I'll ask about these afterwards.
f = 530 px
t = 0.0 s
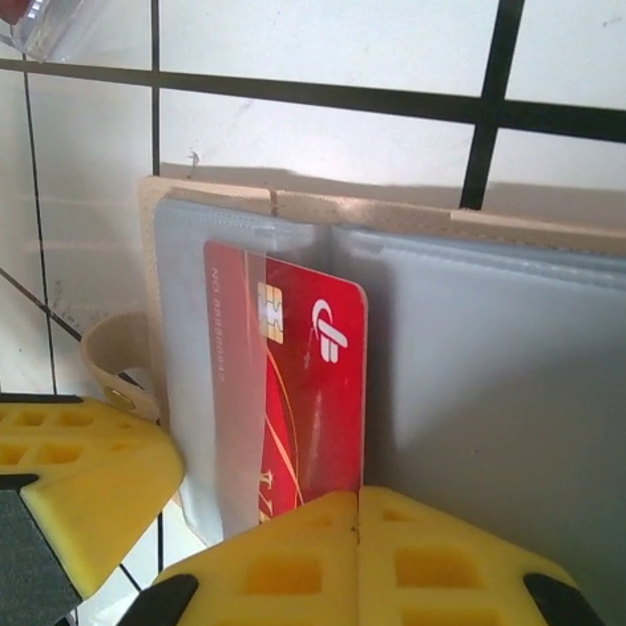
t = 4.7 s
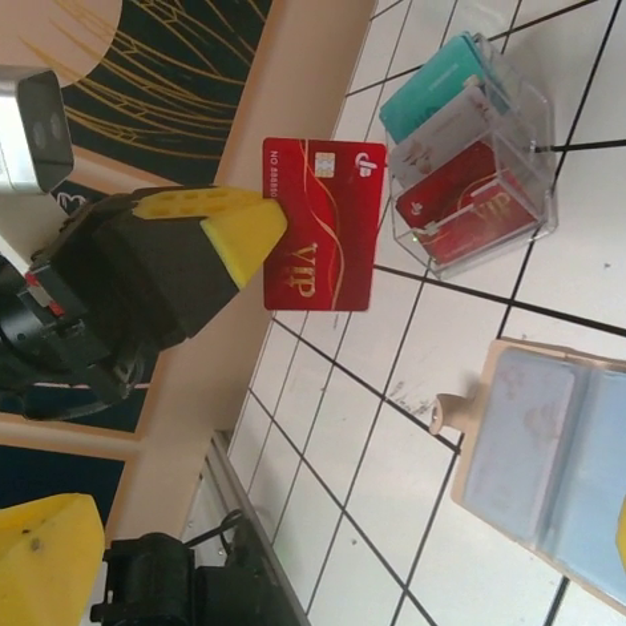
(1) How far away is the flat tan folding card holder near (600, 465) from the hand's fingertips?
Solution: About 18.9 cm
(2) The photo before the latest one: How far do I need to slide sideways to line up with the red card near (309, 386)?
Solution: Left 0.9 cm
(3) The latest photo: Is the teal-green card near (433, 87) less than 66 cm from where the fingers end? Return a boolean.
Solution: True
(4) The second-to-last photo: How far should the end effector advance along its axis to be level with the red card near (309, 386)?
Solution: About 1.4 cm
